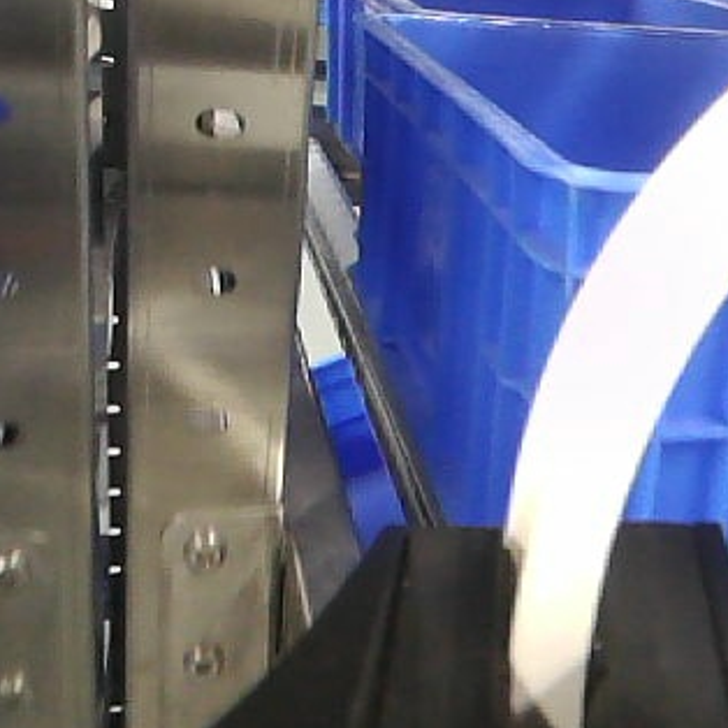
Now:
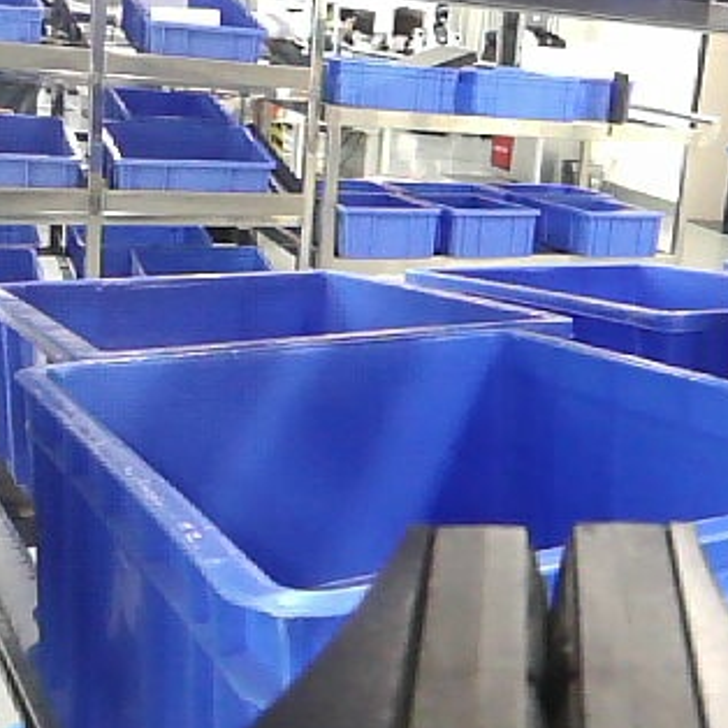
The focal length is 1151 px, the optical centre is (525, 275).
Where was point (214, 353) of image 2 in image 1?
[527, 25]
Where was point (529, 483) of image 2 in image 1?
out of view
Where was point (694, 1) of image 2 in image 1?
out of view
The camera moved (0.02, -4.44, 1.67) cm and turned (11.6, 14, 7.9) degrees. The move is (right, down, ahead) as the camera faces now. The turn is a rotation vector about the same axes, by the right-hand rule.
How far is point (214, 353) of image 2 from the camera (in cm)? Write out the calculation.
Same point in image 1: (527, 25)
Lens distortion: small
Without the rotation = (527, 25) rotated by (-11.6, -14, -7.9) degrees = (224, 280)
Shift in y = 280 − 353 = -73 px
Pixels from centre = 280 − 275 = 5 px
Depth = (focal length × move down − pixels from centre × move ahead) ÷ shift = (1151 × (-4.44) − 5 × 1.67) ÷ (-73) = (-5110.44 − 8.35) ÷ (-73) = -5118.79 ÷ (-73) = 70.1 cm
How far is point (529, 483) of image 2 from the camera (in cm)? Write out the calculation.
Same point in image 1: out of view, so can't triangulate
Depth by eye ≈ 76.9 cm
